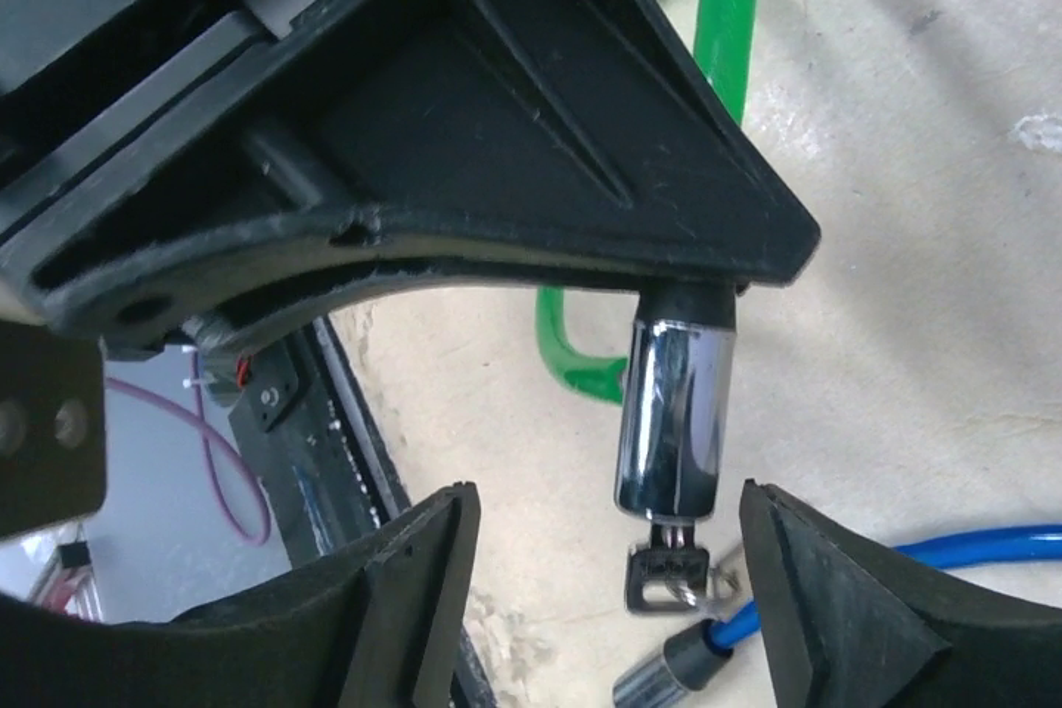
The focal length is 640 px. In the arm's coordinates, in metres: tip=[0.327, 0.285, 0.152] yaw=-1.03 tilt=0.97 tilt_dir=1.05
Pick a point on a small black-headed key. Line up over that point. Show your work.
Small black-headed key: pixel (664, 573)
Where the gripper would land: (806, 424)
Gap right in the image ≈ 0.017 m (as if seen from straight overhead; perspective puts the point's pixel left of the landing spot)
Gap up in the image ≈ -0.018 m
Image right, in the arm's axes = (cos(yaw), sin(yaw)) = (cos(-1.03), sin(-1.03)) = (0.515, -0.857)
Image up, in the arm's axes = (-sin(yaw), cos(yaw)) = (0.857, 0.515)
Move = gap right × image right + gap up × image up = 0.017 × (0.515, -0.857) + (-0.018) × (0.857, 0.515) = (-0.007, -0.024) m
Goal = tip + move = (0.327, 0.285) + (-0.007, -0.024) = (0.320, 0.261) m
Distance to move = √((-0.007)² + (-0.024)²) = 0.025 m
Already lined up (within 0.02 m)? 0.025 ≥ 0.02, so no
